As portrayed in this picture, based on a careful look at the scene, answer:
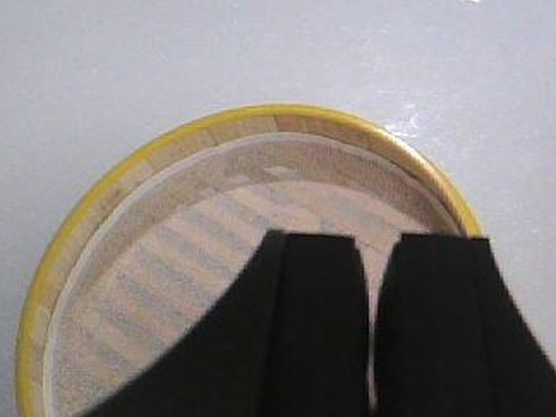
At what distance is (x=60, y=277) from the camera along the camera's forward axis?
0.436 meters

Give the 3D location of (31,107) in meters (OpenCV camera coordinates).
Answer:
(-0.154, -0.065, 0.550)

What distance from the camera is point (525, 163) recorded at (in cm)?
46.2

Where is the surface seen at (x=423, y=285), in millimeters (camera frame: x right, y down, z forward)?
(18, 9, 103)

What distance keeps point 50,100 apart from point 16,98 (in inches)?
0.91

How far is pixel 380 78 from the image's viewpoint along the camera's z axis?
508 mm

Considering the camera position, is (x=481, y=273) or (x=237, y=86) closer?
(x=481, y=273)

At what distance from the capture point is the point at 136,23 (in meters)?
0.565

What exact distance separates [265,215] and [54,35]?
22.2 centimetres

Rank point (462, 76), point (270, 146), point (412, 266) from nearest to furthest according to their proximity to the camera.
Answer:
point (412, 266) < point (270, 146) < point (462, 76)

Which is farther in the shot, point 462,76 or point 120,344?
point 462,76

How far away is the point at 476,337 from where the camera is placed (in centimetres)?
9.3

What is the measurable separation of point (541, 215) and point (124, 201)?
0.222m

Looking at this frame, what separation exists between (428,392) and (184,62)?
0.479m

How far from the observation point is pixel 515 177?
0.460 meters

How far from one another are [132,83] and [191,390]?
479 mm

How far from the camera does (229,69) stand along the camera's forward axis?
0.534 meters

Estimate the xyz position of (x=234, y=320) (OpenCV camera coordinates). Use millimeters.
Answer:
(-5, 12, 93)

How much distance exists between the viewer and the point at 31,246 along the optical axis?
50.6 cm

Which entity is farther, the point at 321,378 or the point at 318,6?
the point at 318,6

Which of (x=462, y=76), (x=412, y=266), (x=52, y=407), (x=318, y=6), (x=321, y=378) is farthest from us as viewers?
(x=318, y=6)

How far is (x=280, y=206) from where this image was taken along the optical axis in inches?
17.80

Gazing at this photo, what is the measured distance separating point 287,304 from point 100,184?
1.145 feet
